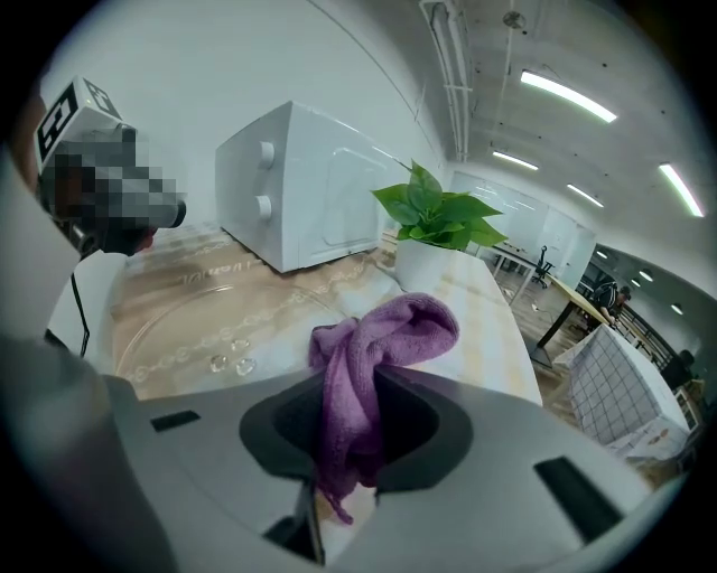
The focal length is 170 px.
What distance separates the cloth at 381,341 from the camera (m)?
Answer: 0.099 m
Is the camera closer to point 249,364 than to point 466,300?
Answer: yes
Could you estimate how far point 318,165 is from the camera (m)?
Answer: 0.210 m
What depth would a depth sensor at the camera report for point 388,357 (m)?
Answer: 0.099 m
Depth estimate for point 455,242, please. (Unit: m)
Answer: 0.222 m
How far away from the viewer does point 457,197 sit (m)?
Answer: 0.211 m
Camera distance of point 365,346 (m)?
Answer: 0.095 m
